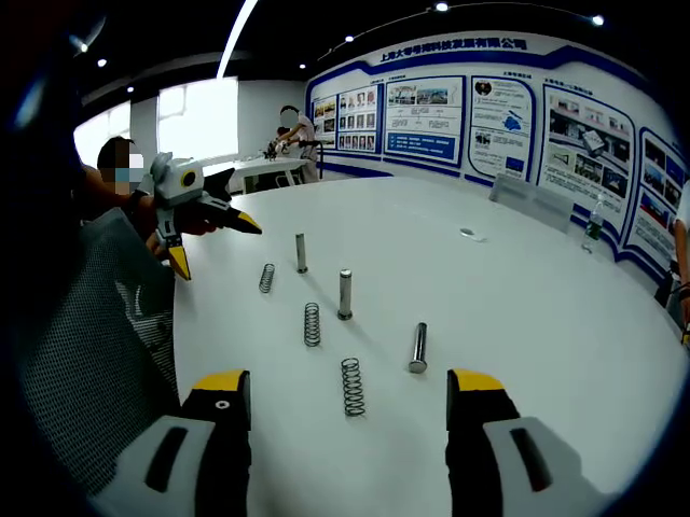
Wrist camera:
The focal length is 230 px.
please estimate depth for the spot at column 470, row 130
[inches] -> 67.7
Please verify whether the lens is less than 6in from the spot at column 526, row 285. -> no
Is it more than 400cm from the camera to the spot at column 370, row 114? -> no
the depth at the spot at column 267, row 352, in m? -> 0.202
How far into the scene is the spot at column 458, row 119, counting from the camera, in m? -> 1.760
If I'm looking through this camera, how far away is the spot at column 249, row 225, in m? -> 0.325
